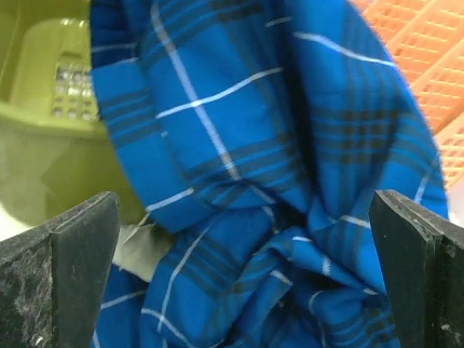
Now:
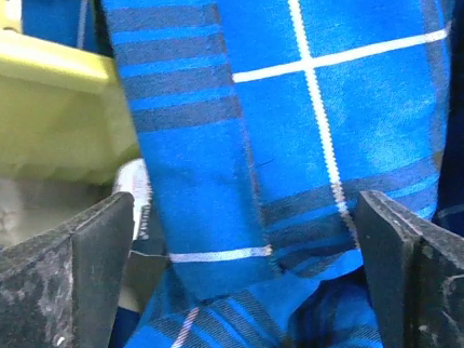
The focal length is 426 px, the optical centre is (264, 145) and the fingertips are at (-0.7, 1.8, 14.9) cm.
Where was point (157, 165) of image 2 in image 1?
[126, 163]
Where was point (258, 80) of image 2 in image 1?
[170, 114]
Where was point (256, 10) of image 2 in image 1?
[165, 85]
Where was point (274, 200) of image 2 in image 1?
[190, 168]
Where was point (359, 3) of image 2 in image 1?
[214, 71]
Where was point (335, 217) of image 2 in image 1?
[225, 171]
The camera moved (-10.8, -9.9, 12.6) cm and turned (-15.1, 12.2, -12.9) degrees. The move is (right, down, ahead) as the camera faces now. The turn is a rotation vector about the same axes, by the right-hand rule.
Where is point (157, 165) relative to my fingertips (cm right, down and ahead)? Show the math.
Same point in image 1: (126, 163)
Lens distortion: small
Corrected for the turn = (126, 163) rotated by (15.1, -12.2, 12.9) degrees = (23, -2)
Disparity in y = -2 - 165 = -167 px
Pixels from centre = -2 - 145 = -147 px
Depth = (focal length · move down - pixels from centre · move ahead) / disparity = (426 · (-9.9) - (-147) · 12.6) / (-167) = (-4217.4 - (-1852.2)) / (-167) = -2365.2 / (-167) = 14.2 cm
Right of the camera = (x - centre x) · depth / focal length = (157 - 264) · 14.2 / 426 = -3.6 cm
Down from the camera = (y - centre y) · depth / focal length = (165 - 145) · 14.2 / 426 = 0.7 cm
Offset = (right, down, depth) - fingertips = (-3.6, 0.7, 14.2) - (-0.7, 1.8, 14.9) = (-2.9, -1.1, -0.7) cm
Would the fingertips close on that exact spot? maybe
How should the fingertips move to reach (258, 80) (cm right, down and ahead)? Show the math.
Same point in image 1: (170, 114)
Lens distortion: small
Corrected for the turn = (170, 114) rotated by (15.1, -12.2, 12.9) degrees = (84, -45)
Disparity in x = 84 - 258 = -174 px
Pixels from centre = 84 - 264 = -180 px
Depth = (focal length · move right - pixels from centre · move ahead) / disparity = (426 · (-10.8) - (-180) · 12.6) / (-174) = (-4600.8 - (-2268)) / (-174) = -2332.8 / (-174) = 13.4 cm
Right of the camera = (x - centre x) · depth / focal length = (258 - 264) · 13.4 / 426 = -0.2 cm
Down from the camera = (y - centre y) · depth / focal length = (80 - 145) · 13.4 / 426 = -2.0 cm
Offset = (right, down, depth) - fingertips = (-0.2, -2.0, 13.4) - (-0.7, 1.8, 14.9) = (0.5, -3.8, -1.5) cm
Would the fingertips close on that exact spot? no
